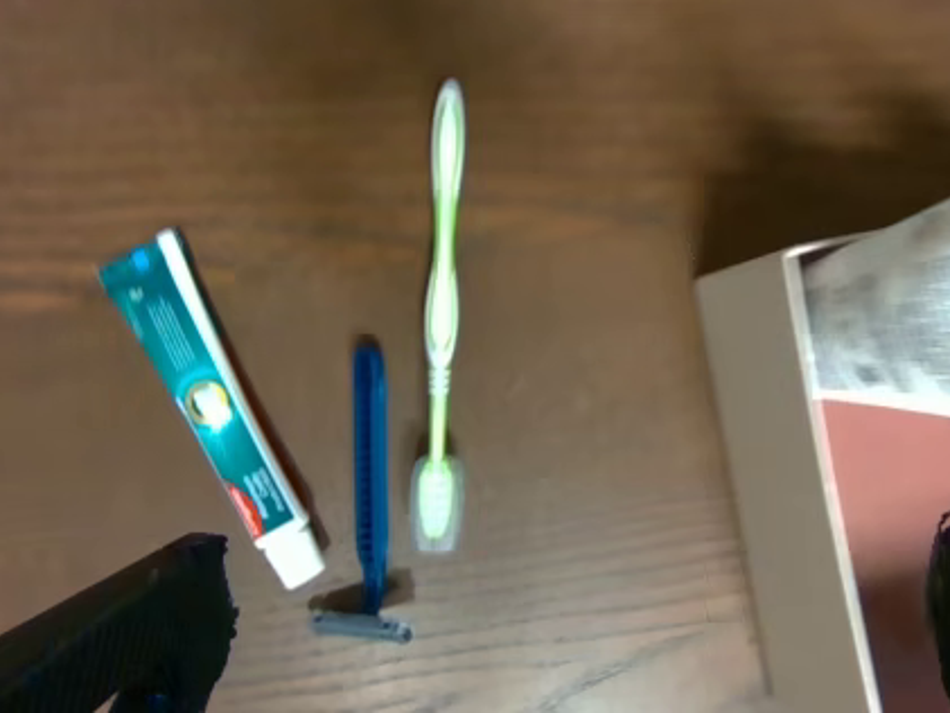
Someone faces the lens and wants the teal toothpaste tube at [208, 409]. Starting from the green toothbrush at [441, 319], which way should they reach, their left or right?

Right.

From the camera's view, does putting your hand on the left side of the teal toothpaste tube at [208, 409] and pushing move the teal toothpaste tube at [208, 409] toward the blue razor at [368, 490]?

Yes.

Suppose the image is a map with north at the bottom. Is the blue razor at [368, 490] north of the green toothbrush at [441, 319]?

Yes.

